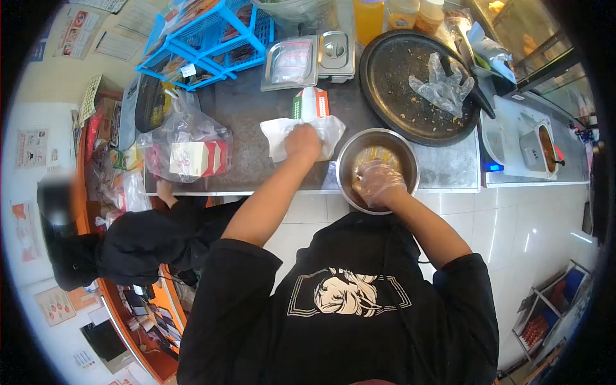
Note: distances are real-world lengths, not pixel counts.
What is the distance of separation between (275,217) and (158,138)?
0.483 m

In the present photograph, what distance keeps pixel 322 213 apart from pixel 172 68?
124.5cm

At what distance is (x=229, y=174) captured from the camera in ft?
2.168

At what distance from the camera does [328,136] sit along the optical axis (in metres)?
0.534

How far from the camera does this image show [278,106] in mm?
597

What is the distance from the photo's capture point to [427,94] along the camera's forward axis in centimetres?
42.4

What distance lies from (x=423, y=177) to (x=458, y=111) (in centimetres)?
22.5

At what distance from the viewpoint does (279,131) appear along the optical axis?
0.530 meters

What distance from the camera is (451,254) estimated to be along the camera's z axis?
29.9cm

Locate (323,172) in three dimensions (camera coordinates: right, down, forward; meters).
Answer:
(0.056, -0.055, 0.577)

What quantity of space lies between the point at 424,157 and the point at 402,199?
21.3 centimetres

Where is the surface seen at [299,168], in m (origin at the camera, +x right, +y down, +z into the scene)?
(-0.009, -0.048, 0.415)

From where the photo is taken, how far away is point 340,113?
0.542 meters

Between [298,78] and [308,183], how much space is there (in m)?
0.300

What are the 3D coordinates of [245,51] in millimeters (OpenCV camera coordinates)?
(-206, -497, 556)

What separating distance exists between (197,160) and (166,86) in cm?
57.6

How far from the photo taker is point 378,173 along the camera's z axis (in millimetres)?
455

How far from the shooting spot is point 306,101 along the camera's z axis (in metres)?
0.548
